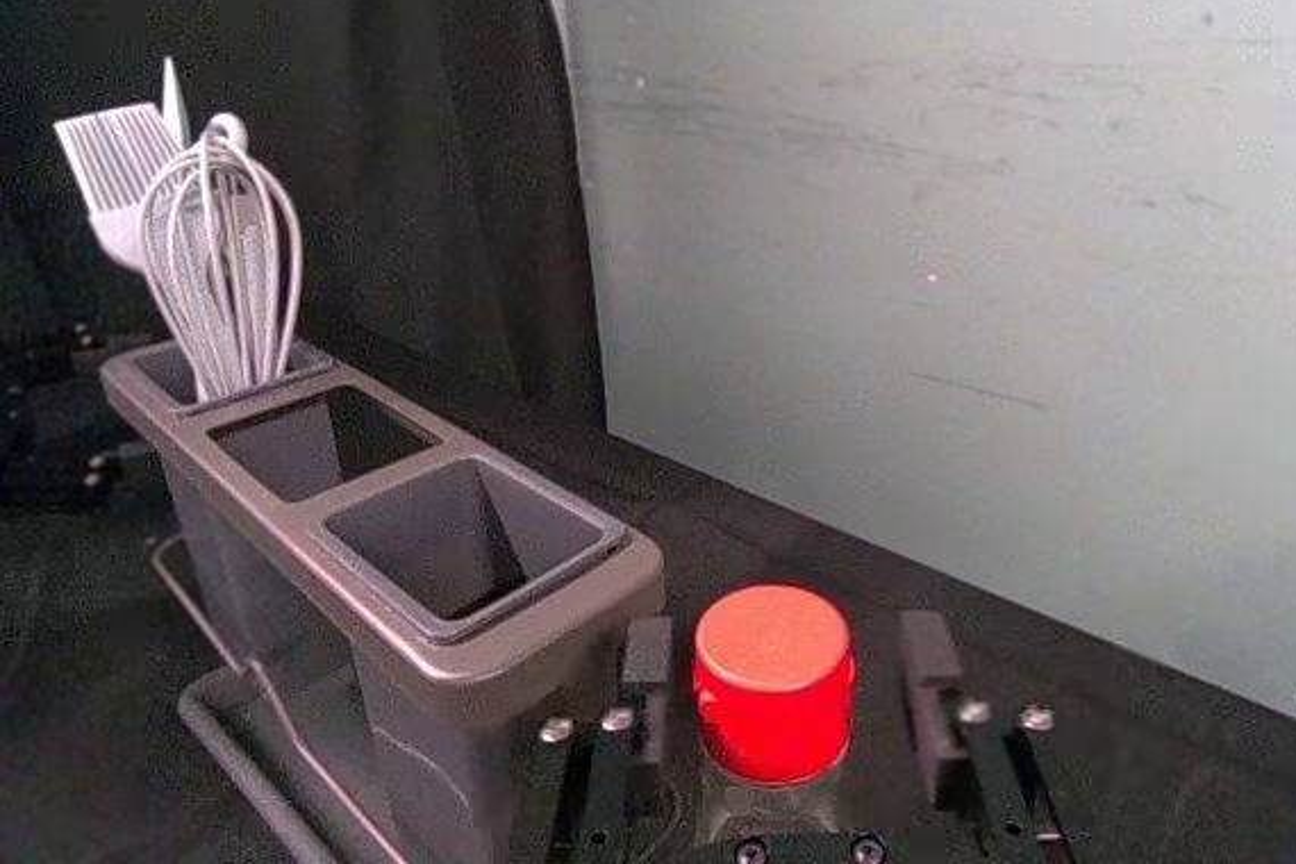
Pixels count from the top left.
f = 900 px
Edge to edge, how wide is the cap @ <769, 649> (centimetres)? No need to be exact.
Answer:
3 centimetres
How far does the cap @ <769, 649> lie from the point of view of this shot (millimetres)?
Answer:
162 millimetres
